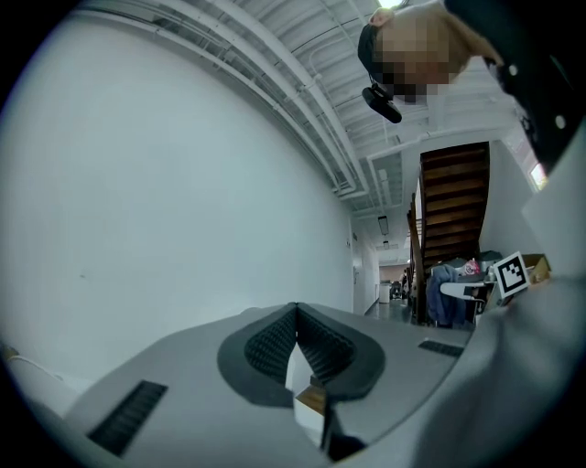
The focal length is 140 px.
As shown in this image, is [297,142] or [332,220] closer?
[297,142]

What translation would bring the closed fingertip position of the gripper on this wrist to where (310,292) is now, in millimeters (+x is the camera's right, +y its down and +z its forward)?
(149, 451, 1041)

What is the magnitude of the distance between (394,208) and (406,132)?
1.73 metres

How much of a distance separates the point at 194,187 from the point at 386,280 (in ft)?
20.01

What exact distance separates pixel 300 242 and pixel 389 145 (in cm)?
171.3

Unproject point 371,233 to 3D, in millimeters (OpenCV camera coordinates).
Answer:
(2436, -32, 3965)

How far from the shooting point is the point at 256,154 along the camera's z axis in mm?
882

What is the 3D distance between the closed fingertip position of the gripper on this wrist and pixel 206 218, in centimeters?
62.7

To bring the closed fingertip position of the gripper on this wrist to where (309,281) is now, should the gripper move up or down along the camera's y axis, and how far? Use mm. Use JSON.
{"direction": "down", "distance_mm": 359}

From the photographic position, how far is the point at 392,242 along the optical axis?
4518 mm

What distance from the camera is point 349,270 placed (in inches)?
83.09

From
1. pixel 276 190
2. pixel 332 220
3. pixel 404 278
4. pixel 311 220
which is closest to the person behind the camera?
pixel 276 190

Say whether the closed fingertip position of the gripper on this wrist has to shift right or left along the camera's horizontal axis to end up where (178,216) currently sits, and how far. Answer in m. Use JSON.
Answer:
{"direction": "left", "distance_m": 0.480}

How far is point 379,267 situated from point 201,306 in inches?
232.36

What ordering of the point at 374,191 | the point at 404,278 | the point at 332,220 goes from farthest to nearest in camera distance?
1. the point at 404,278
2. the point at 374,191
3. the point at 332,220

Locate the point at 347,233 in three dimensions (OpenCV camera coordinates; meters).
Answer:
(0.943, -0.017, 2.296)

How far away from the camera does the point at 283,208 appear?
40.33 inches

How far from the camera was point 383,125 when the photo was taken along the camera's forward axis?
4.048ft

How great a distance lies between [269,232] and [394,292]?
6119 millimetres

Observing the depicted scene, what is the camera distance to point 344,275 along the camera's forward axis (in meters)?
1.90

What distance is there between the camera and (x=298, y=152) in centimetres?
138.3

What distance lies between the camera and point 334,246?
67.96 inches

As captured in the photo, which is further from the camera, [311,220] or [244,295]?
[311,220]

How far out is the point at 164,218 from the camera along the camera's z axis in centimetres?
42.6

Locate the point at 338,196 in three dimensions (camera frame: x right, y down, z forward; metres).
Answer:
(0.747, -0.636, 2.169)

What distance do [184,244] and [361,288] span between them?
3.02 metres

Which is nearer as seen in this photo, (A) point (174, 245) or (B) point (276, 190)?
(A) point (174, 245)
